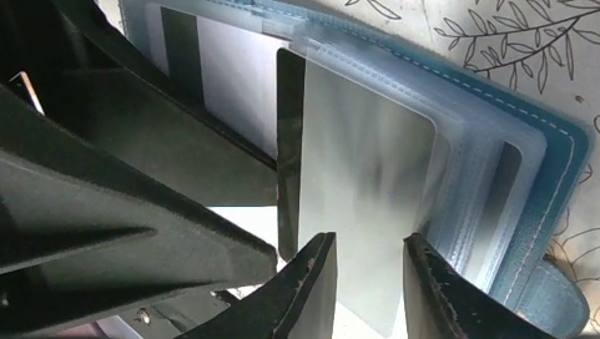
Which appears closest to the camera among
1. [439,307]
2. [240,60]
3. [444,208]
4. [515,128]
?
[439,307]

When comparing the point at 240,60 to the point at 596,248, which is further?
the point at 240,60

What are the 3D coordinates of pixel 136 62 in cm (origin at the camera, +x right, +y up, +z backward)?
(-4.9, 3.3, -17.4)

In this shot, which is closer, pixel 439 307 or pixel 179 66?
pixel 439 307

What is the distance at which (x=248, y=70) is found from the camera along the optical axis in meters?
0.165

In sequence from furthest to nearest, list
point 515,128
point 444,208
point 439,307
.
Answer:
point 444,208, point 515,128, point 439,307

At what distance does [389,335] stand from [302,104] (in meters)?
0.097

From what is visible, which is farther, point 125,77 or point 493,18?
point 125,77

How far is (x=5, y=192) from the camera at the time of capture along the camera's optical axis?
143 millimetres

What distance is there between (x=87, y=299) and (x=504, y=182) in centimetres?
12.0

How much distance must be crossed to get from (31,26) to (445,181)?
0.125 metres

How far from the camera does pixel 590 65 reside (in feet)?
0.350

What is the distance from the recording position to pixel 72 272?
6.28 inches

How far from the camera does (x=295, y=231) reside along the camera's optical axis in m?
0.187

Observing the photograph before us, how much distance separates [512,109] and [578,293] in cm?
5.3

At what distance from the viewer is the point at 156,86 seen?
6.72 inches

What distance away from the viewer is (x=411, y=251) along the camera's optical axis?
0.416 feet

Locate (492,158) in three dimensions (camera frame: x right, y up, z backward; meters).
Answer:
(0.045, 0.002, -0.122)

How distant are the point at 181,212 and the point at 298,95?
4.6cm

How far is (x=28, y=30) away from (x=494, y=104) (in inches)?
5.23

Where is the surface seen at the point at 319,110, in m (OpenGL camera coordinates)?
(0.006, 0.017, -0.153)

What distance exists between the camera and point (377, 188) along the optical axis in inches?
6.05

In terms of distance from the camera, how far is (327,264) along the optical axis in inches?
4.84
